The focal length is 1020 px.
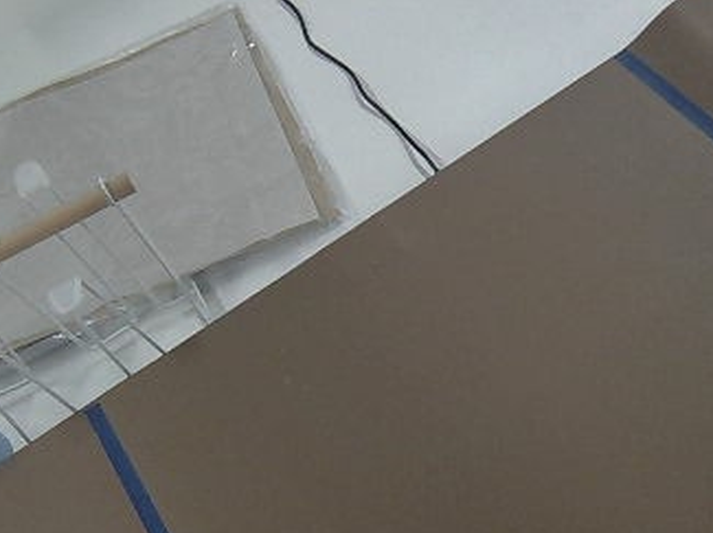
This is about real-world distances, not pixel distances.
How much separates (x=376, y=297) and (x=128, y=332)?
0.221 metres

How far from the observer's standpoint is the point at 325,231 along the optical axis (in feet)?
2.555

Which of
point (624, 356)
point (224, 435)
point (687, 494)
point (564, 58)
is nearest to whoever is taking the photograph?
point (687, 494)

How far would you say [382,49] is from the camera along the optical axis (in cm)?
87.6

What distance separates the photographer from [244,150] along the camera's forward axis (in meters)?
0.841

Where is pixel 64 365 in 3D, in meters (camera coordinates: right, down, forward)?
(-0.208, 0.071, 0.742)

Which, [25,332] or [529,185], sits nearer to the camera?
[529,185]

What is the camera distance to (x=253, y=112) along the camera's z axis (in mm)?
864

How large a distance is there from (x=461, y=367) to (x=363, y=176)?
0.268 meters

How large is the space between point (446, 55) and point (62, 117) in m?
0.337

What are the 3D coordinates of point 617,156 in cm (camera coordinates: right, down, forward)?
(15.9, -6.7, 62.3)

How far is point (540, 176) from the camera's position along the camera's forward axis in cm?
62.9

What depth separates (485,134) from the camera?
79.5 centimetres

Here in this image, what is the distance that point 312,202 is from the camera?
0.790 meters

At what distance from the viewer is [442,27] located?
0.874 metres

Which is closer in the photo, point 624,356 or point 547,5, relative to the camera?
point 624,356

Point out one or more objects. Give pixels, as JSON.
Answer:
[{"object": "clear pouch", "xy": [117, 148]}, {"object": "clear rack", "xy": [51, 310]}]

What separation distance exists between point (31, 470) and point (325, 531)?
18.9 centimetres
